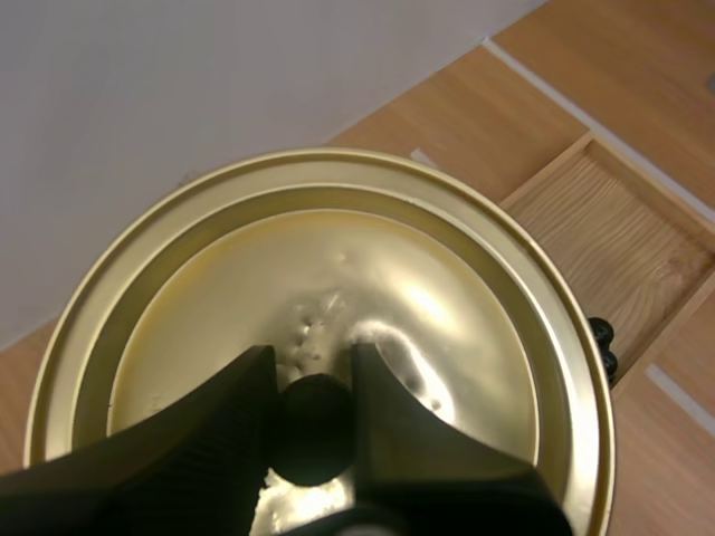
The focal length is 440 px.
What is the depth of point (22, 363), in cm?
29.7
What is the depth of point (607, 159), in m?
0.39
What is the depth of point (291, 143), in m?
0.36
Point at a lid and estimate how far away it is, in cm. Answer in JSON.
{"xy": [311, 254], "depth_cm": 14.8}
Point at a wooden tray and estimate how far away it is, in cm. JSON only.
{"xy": [631, 248], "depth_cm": 36.1}
